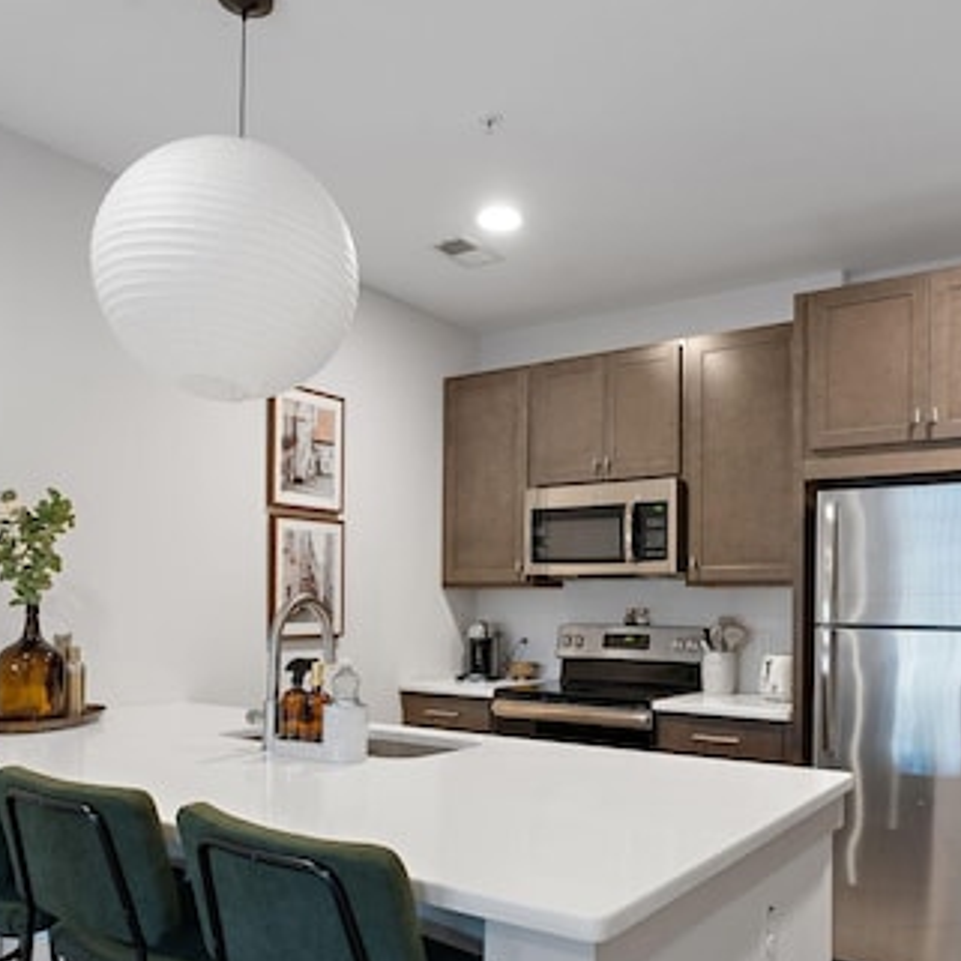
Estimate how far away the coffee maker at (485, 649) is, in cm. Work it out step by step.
Edges: (483, 619), (483, 680)
Physical size ≈ 30.4 cm
Size in pixels = 680 - 619 = 61 px
Focal length ≈ 940 px
Depth = focal length · physical size / size in pixels = 940 · 30.4 / 61 = 468.5 cm
